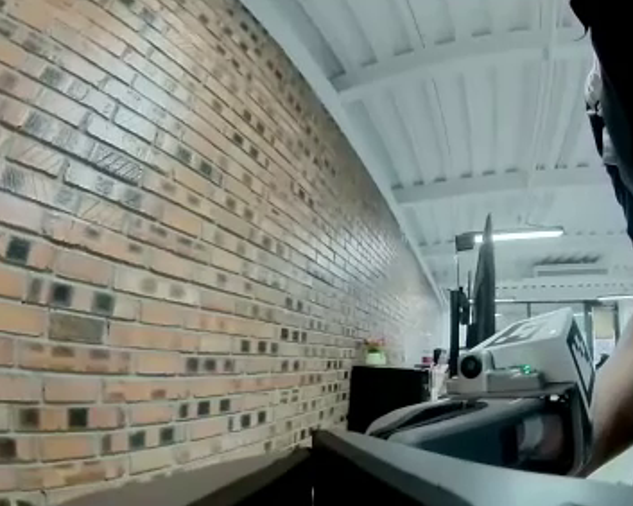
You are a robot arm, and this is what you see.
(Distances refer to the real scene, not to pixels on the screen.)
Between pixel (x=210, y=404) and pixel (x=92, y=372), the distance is 14 inches.
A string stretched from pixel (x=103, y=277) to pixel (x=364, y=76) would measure 79 inches.
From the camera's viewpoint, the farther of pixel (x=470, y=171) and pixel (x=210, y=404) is pixel (x=470, y=171).
